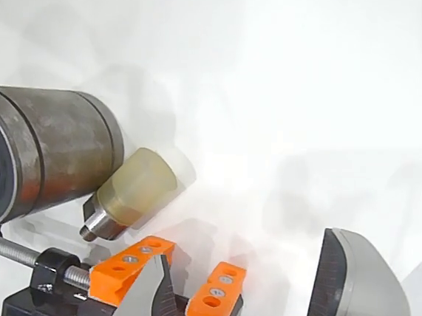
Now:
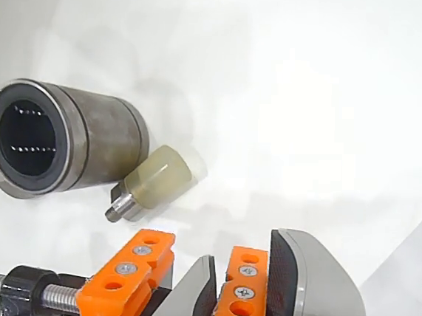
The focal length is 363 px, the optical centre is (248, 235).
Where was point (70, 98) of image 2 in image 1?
[12, 103]
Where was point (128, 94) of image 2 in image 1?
[92, 85]
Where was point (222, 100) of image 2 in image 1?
[206, 88]
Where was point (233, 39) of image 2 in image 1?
[214, 10]
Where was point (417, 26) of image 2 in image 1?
out of view
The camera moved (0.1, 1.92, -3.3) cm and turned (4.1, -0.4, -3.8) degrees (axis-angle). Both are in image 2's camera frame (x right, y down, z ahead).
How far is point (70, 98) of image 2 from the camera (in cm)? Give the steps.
Same point in image 1: (12, 103)
Lens distortion: too large to triangulate
Depth: about 16.3 cm
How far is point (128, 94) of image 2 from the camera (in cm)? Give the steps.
Same point in image 1: (92, 85)
Lens distortion: too large to triangulate
Depth: about 21.5 cm
